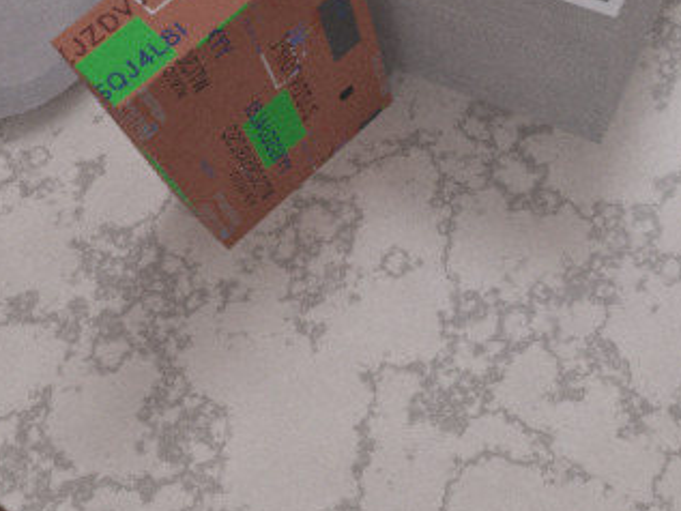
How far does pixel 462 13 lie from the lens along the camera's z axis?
66.5cm

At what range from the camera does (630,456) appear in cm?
66.3

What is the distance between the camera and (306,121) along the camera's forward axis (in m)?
0.710

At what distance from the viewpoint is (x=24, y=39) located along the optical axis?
85.3cm

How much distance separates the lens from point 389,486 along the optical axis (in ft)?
2.249

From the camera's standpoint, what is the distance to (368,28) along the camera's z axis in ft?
2.235

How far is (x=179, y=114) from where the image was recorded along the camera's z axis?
1.981 ft

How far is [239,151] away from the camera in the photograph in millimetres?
677

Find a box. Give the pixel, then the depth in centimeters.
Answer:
(239, 54), 60.2 centimeters
